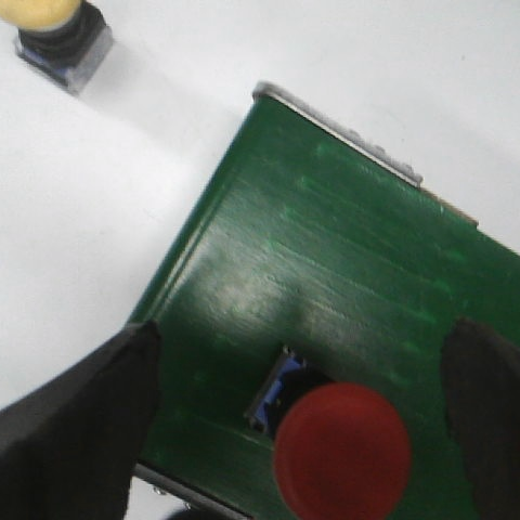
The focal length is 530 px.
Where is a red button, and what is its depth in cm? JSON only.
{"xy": [342, 450], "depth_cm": 15.6}
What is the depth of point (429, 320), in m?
0.232
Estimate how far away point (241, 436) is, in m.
0.212
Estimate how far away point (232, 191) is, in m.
0.218
